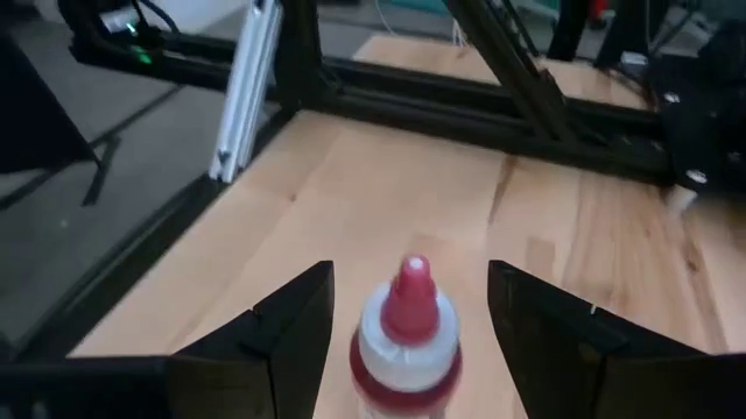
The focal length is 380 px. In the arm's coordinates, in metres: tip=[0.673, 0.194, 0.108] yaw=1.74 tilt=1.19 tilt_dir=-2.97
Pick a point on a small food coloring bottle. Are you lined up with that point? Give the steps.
Small food coloring bottle: at (406, 338)
Spot straight below the gripper: (404, 410)
Error right in the image ≈ -0.003 m
Error up in the image ≈ -0.020 m, ignoring height (the point only appears above the landing spot because of the viewpoint)
Image right, in the arm's axes = (cos(yaw), sin(yaw)) = (cos(1.74), sin(1.74)) = (-0.168, 0.986)
Image up, in the arm's axes = (-sin(yaw), cos(yaw)) = (-0.986, -0.168)
Move = error right × image right + error up × image up = -0.003 × (-0.168, 0.986) + (-0.020) × (-0.986, -0.168) = (0.020, 0.000) m
Target = tip + move = (0.673, 0.194) + (0.020, 0.000) = (0.693, 0.194) m
Distance to move = √(0.020² + 0.000²) = 0.02000 m
Lined up (within 0.02 m)? 0.02000 ≥ 0.02, so no
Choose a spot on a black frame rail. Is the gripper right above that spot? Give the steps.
Black frame rail: at (386, 99)
Spot straight below the gripper: (404, 410)
Error right in the image ≈ -0.004 m
Error up in the image ≈ 0.254 m
Image right, in the arm's axes = (cos(yaw), sin(yaw)) = (cos(1.74), sin(1.74)) = (-0.168, 0.986)
Image up, in the arm's axes = (-sin(yaw), cos(yaw)) = (-0.986, -0.168)
Move = error right × image right + error up × image up = -0.004 × (-0.168, 0.986) + 0.254 × (-0.986, -0.168) = (-0.250, -0.047) m
Target = tip + move = (0.673, 0.194) + (-0.250, -0.047) = (0.423, 0.147) m
Distance to move = √((-0.250)² + (-0.047)²) = 0.254 m
Lined up (within 0.02 m)? 0.254 ≥ 0.02, so no
